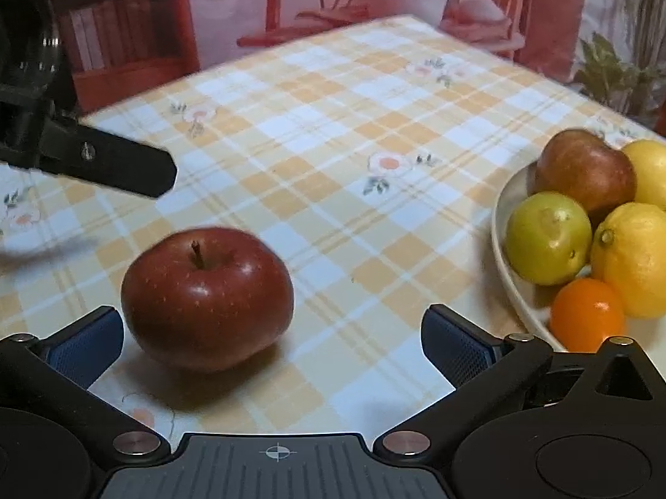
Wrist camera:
Q: Is the red apple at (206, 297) narrow enough to fit between gripper fingers opened all the way to 0.15 meters? Return JSON.
A: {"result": true}
Q: In this wrist-camera shot, is the red apple to the right or the left of the small orange at (588, 308)? Return JSON.
A: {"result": "left"}
